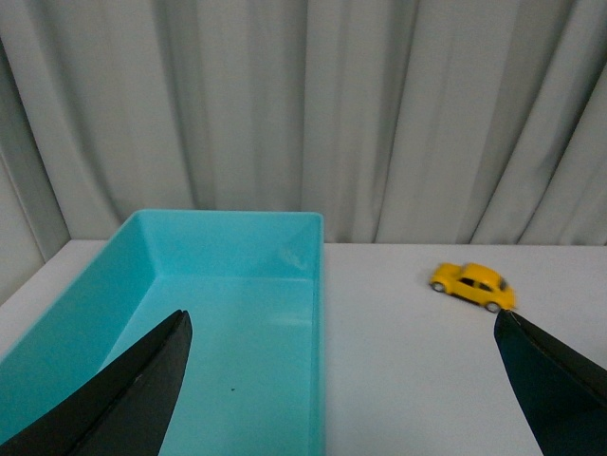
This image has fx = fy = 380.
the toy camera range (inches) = 19
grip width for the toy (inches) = 2
